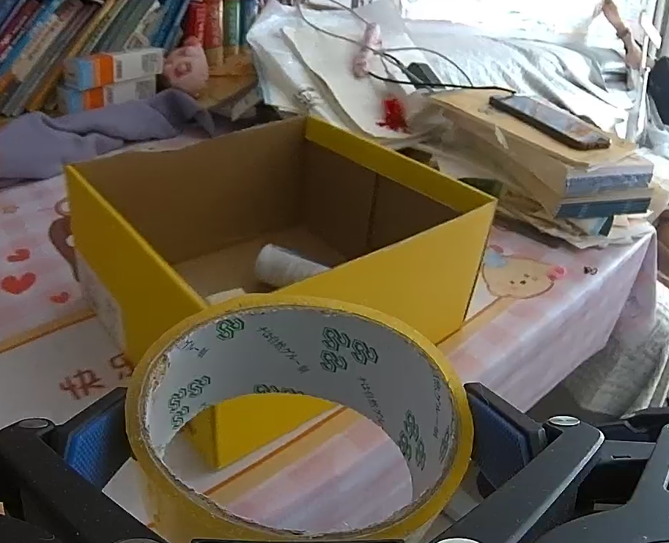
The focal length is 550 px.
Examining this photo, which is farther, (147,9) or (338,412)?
(147,9)

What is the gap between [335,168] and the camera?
48.5 centimetres

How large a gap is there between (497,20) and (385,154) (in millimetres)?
1564

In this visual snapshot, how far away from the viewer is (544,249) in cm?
57.0

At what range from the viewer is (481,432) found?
0.121m

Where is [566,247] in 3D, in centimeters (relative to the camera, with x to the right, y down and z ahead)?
(26.2, -2.6, 57.9)

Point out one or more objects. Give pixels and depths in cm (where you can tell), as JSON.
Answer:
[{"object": "yellow tape roll", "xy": [226, 516]}, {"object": "open yellow cardboard box", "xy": [401, 282], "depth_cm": 32.8}]

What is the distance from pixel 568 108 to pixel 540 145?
1251 mm

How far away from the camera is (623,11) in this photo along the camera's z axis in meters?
2.441

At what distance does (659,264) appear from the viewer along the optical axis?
115.6cm

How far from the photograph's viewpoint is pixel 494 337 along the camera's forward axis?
43.1cm

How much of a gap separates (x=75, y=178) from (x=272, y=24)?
1.528ft

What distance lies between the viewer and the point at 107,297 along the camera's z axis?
13.88 inches

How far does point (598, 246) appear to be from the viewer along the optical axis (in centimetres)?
59.4

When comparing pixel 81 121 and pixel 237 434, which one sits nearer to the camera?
pixel 237 434

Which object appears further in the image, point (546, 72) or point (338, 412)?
point (546, 72)

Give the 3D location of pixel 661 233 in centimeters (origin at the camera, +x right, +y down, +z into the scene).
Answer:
(83.7, -9.2, 122.0)

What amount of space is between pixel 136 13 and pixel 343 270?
26.01 inches
